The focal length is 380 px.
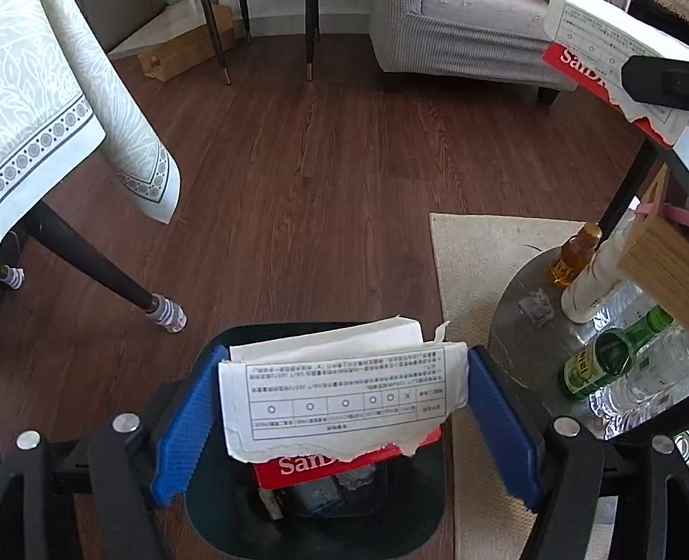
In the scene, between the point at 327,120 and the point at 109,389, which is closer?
the point at 109,389

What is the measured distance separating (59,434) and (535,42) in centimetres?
150.1

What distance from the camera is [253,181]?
862 mm

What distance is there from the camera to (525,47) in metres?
0.824

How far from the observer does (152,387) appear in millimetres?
592

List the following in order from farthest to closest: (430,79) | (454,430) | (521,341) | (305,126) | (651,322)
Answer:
(430,79)
(305,126)
(454,430)
(521,341)
(651,322)

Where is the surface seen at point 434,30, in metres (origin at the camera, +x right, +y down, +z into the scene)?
(0.245, -0.662, 0.818)

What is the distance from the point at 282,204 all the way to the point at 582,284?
629 millimetres

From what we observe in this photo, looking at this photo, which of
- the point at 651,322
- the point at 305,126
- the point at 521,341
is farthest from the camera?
the point at 305,126

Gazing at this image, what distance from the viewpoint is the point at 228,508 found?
347mm

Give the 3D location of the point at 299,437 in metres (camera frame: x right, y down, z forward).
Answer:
(-0.013, 0.045, 0.099)

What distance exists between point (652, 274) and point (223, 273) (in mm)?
705

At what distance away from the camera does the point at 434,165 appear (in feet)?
2.916

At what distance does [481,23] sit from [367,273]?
750 mm

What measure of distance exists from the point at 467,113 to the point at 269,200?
67.0 cm

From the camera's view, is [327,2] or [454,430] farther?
[327,2]

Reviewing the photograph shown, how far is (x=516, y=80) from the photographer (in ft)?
3.074

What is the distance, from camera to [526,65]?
881mm

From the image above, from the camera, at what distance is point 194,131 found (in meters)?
0.992

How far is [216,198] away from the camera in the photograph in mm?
836

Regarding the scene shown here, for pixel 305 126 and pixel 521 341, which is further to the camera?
pixel 305 126

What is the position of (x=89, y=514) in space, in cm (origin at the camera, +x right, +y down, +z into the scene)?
(-44.8, 43.0, 44.8)

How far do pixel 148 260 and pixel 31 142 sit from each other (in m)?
0.569
